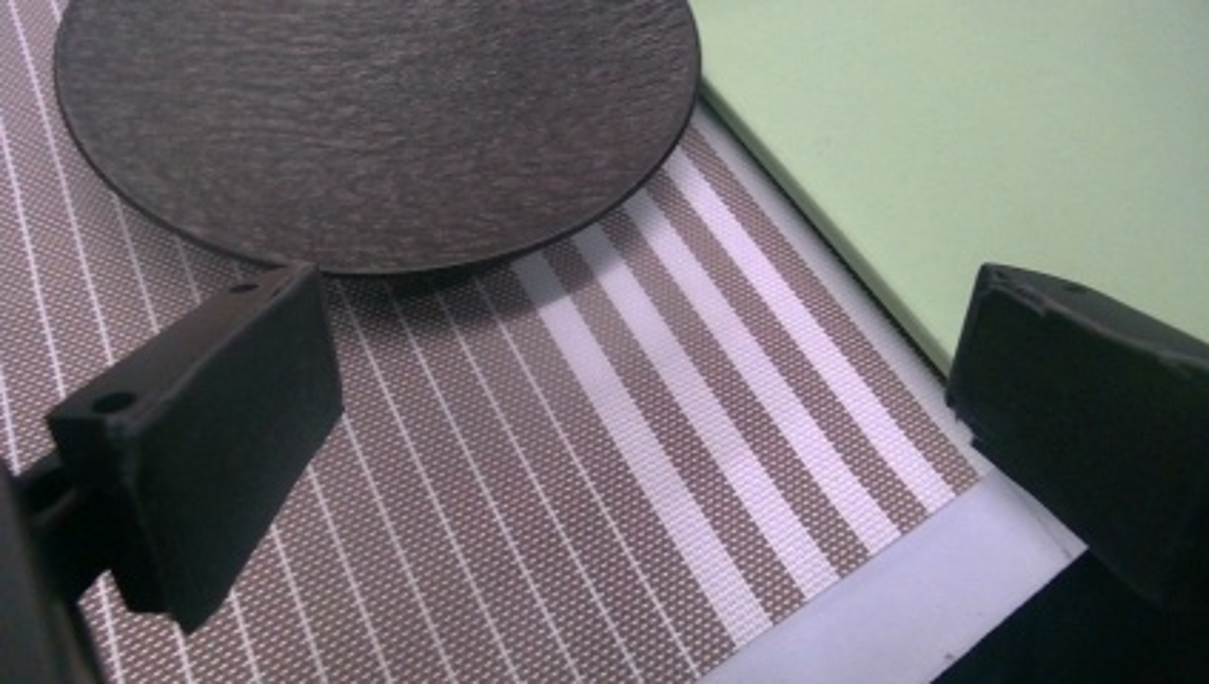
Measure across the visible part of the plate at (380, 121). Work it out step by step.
True size ≈ 17.7 cm
Opposite edges: (75, 136), (677, 136)
Size in the image = 677 − 75 = 602 px
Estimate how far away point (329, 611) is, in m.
0.145
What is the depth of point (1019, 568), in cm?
17.1
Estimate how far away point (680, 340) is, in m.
0.190
